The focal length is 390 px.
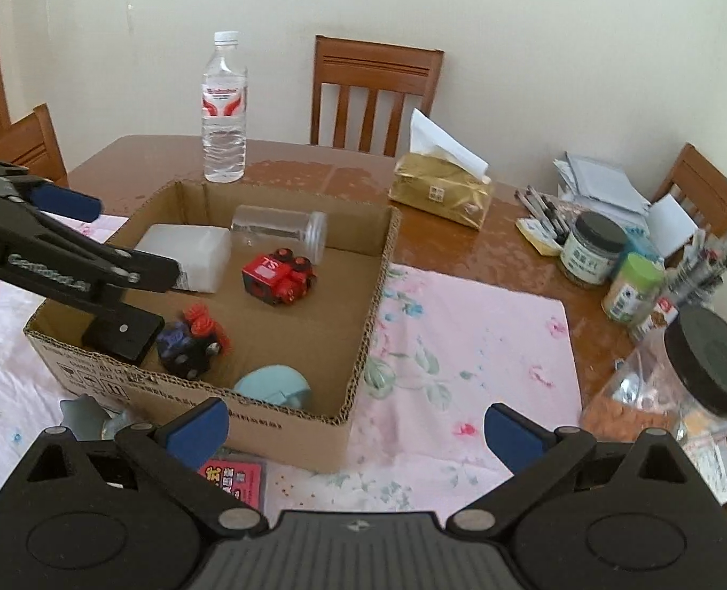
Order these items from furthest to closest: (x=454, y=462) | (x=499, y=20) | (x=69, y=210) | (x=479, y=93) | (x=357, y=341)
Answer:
(x=479, y=93), (x=499, y=20), (x=357, y=341), (x=454, y=462), (x=69, y=210)

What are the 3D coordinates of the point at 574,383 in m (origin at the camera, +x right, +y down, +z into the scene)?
(0.202, 0.083, 0.336)

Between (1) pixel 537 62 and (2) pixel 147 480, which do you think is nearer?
(2) pixel 147 480

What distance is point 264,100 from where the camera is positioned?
1218 mm

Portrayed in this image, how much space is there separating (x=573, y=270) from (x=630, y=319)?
0.096m

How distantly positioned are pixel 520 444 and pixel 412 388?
8.55 inches

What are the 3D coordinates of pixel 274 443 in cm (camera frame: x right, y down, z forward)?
(-5.4, 9.1, 22.8)

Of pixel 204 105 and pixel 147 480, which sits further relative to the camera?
pixel 204 105

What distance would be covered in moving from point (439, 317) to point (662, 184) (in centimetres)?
125.8

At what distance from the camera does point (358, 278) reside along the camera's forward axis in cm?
39.2

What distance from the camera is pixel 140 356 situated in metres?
0.284

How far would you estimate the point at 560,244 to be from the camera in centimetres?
50.6

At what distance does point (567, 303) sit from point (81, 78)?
1847 mm

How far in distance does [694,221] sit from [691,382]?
1.155 meters

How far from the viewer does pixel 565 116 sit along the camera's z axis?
109.5 cm

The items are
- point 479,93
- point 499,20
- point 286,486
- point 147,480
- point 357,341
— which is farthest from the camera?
point 479,93

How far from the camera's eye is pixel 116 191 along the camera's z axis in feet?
1.666

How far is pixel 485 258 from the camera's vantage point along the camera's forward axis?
1.537 feet

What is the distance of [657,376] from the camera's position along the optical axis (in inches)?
8.64

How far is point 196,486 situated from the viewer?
6.2cm

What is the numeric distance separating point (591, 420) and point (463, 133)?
112.6 centimetres

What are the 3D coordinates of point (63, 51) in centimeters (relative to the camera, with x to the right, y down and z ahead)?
(-125.8, -105.6, 107.4)

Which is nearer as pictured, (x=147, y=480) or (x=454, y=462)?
(x=147, y=480)
